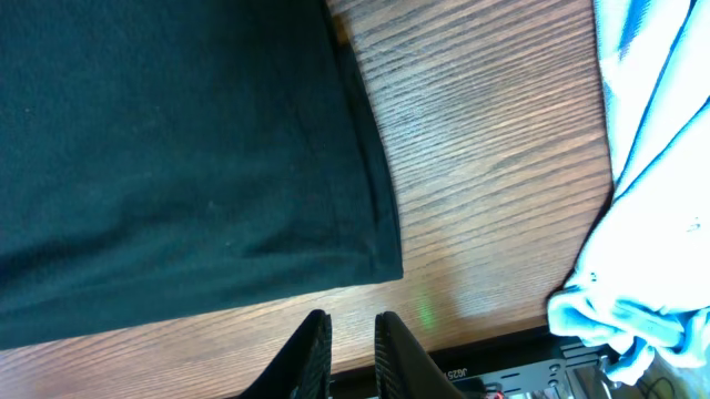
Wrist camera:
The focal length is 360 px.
From the end effector fingertips to the black cloth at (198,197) it is 11.3 centimetres.
